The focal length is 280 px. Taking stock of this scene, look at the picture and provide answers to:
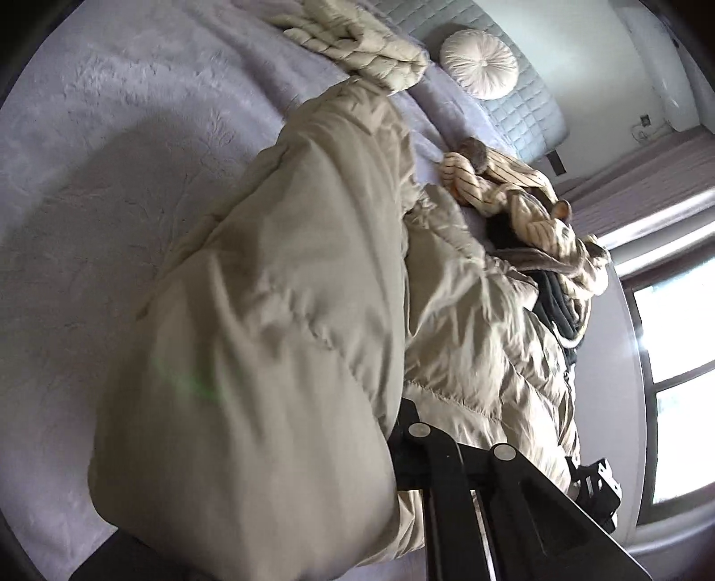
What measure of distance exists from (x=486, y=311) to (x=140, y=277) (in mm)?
221

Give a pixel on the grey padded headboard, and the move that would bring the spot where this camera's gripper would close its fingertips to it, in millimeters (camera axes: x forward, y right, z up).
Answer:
(527,112), offset (841, 872, 1037)

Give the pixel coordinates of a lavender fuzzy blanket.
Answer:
(111, 156)

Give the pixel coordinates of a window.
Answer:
(679, 348)

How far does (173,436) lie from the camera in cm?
4.2

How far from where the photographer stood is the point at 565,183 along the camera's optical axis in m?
1.379

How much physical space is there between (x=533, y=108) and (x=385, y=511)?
1.669 meters

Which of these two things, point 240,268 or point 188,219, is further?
point 188,219

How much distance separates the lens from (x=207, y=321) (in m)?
0.059

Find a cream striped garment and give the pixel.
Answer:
(505, 191)

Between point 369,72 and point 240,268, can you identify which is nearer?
point 240,268

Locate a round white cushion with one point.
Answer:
(481,62)

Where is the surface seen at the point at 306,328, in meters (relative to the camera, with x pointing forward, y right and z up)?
(0.068, -0.013, -0.006)

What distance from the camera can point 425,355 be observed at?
151 mm

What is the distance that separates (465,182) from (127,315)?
485mm

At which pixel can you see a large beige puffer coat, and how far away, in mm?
(291,291), 69 mm

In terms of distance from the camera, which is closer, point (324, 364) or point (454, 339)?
point (324, 364)

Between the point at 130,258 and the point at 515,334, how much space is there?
268mm

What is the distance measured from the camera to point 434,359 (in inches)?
5.97

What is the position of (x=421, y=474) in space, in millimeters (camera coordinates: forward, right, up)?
(66, 17, -47)

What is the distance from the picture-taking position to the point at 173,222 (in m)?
0.146

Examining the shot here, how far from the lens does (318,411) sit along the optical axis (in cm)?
6.0

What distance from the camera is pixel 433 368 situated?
150 millimetres
